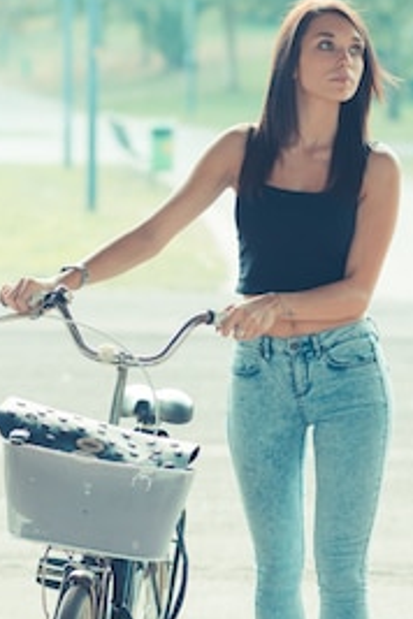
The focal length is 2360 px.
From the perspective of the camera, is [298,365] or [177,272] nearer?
[298,365]

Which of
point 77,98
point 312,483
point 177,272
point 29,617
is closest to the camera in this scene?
point 29,617

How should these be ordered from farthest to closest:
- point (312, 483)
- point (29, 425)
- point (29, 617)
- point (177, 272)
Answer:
point (177, 272), point (312, 483), point (29, 617), point (29, 425)

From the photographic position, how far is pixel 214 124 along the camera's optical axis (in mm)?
47598

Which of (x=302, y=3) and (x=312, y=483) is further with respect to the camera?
(x=312, y=483)

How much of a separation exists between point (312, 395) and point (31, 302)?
70 centimetres

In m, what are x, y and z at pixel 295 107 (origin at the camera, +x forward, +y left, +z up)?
(5.63, -0.21, 0.48)

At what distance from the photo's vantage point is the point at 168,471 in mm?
5108

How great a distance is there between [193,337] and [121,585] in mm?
9209

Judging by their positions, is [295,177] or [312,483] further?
[312,483]

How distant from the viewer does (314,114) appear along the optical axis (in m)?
5.62

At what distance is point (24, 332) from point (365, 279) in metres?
9.69

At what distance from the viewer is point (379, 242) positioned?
5.54m

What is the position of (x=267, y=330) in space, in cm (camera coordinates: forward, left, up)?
(531, -14, -5)

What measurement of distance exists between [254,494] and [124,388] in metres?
0.41

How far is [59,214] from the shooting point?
2381 centimetres

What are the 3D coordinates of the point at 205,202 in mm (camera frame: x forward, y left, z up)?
(5799, 3, 262)

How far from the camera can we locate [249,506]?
18.8ft

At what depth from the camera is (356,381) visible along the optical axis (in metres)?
5.56

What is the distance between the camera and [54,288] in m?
5.48

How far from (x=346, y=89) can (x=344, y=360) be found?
0.64 m

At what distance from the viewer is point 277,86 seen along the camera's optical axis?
18.6 ft

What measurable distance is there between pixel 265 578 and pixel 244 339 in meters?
0.70
